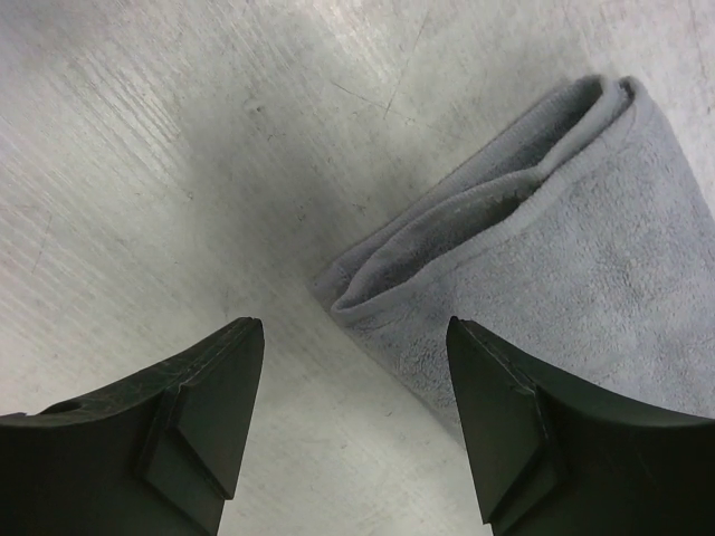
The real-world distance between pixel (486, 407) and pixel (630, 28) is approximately 12.8 centimetres.
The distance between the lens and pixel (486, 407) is 10.6 centimetres.
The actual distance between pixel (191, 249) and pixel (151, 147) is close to 3.5 centimetres.
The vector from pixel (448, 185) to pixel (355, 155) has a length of 3.4 centimetres.
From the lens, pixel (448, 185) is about 15.1 centimetres away.
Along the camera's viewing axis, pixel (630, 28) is 13.9 centimetres out.
